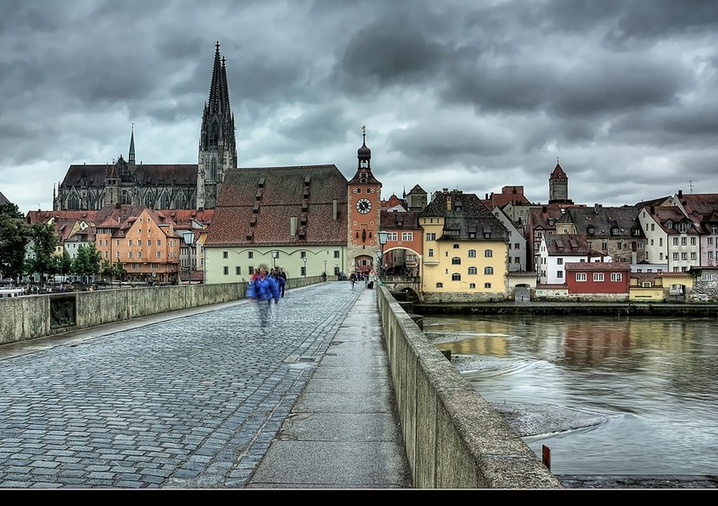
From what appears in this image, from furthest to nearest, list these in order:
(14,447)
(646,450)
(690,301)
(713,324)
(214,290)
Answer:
(690,301), (713,324), (214,290), (646,450), (14,447)

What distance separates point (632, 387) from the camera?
98.2 ft

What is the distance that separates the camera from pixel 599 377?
32905 millimetres

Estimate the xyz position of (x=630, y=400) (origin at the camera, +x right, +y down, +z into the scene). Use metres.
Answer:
(9.20, 4.99, 26.34)

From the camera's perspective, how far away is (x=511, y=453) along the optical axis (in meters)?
2.82

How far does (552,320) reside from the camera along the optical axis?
7380 centimetres

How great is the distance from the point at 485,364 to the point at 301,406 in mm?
27920

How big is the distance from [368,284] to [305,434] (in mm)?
45585

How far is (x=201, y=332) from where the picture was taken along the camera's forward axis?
1621 cm

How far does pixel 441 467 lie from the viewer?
3613mm

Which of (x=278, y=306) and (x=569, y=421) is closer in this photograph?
(x=569, y=421)

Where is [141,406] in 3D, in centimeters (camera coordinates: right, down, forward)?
(-211, 150, 743)

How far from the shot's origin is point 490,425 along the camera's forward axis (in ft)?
10.9

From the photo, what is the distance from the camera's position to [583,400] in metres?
26.0

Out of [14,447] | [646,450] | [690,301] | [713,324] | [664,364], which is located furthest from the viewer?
[690,301]

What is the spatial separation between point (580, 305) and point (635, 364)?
43.1 m

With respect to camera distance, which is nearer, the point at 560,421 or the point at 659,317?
the point at 560,421

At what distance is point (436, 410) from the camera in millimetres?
4025

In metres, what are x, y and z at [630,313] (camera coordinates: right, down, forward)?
(27.22, 6.07, 77.74)

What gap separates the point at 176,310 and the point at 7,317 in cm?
1077

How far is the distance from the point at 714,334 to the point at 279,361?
55083 millimetres

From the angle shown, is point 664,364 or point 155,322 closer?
point 155,322

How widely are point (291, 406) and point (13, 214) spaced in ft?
253
